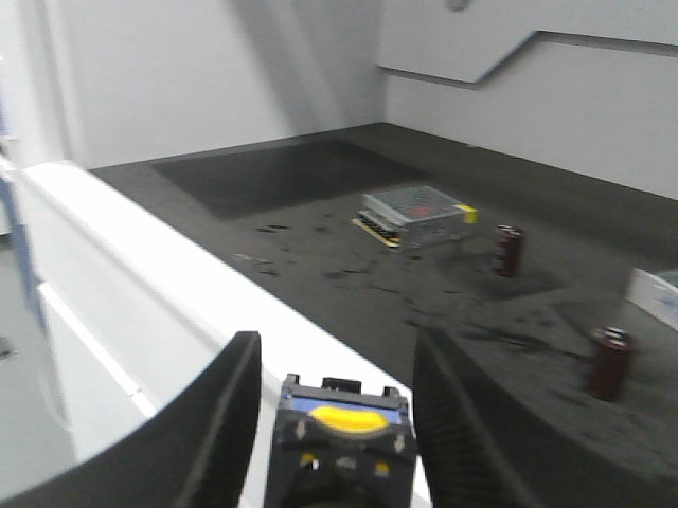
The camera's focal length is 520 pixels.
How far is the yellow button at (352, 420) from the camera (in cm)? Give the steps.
Physical span ~ 1.6 cm
Edge pixels: (311, 415), (388, 425)
Span in the image = sqrt((388 - 311)**2 + (425 - 415)**2) = 78 px
Distance from the camera = focal length * physical span / span in the image = 520 * 1.6 / 78 = 10.7 cm
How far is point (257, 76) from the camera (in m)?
1.00
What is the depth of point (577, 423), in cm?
39.6
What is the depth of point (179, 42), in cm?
87.0
